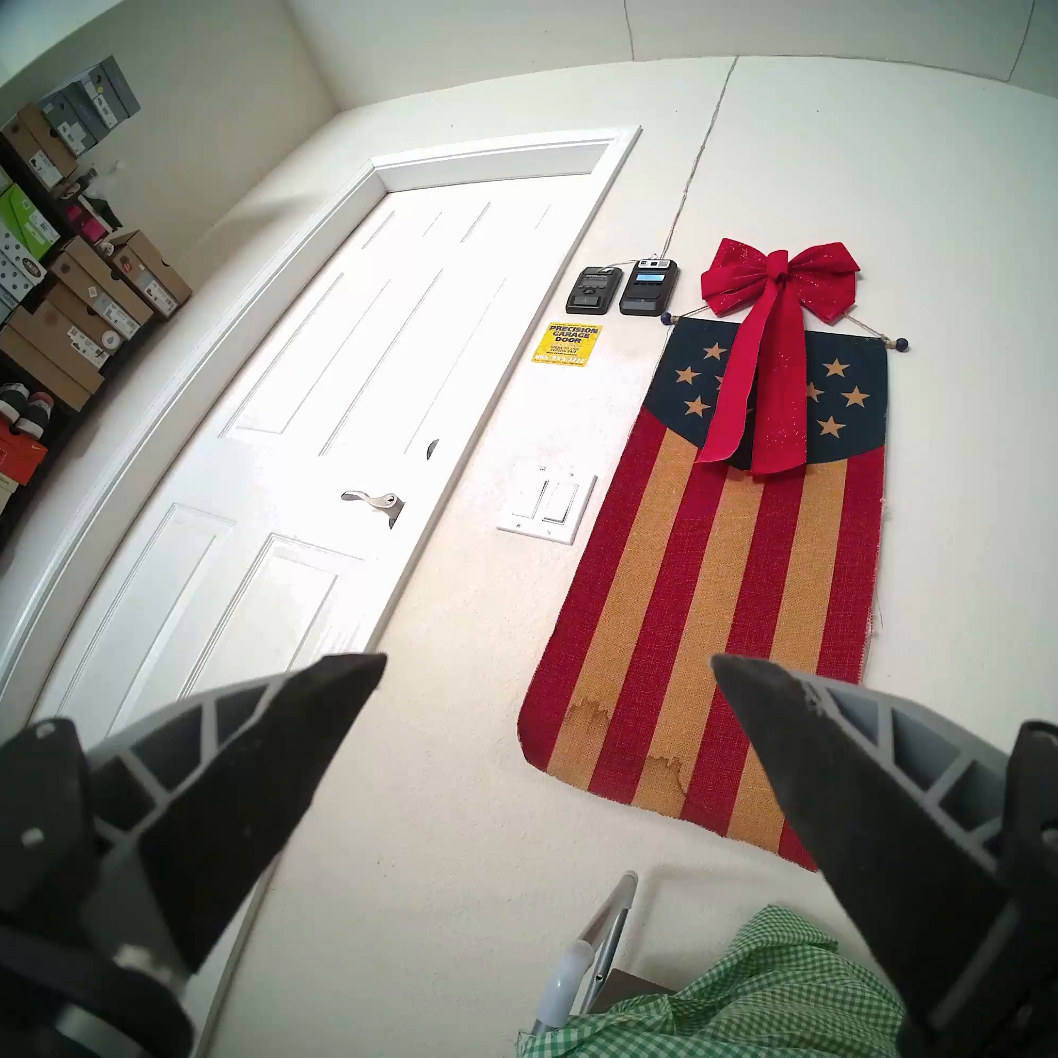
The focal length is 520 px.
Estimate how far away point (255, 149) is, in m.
1.69
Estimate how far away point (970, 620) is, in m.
0.52
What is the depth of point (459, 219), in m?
1.38
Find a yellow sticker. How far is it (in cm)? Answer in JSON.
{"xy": [565, 343], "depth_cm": 88.7}
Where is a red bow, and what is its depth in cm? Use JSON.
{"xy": [816, 281], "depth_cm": 79.7}
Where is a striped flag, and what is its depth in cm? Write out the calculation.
Location: (707, 560)
Edges: (589, 541), (870, 610)
Apparent size = sqrt((870 - 589)^2 + (610 - 541)^2) = 289 px
Actual size: about 33.4 cm
Depth = focal length * actual size / apparent size = 520 * 33.4 / 289 = 60.1 cm
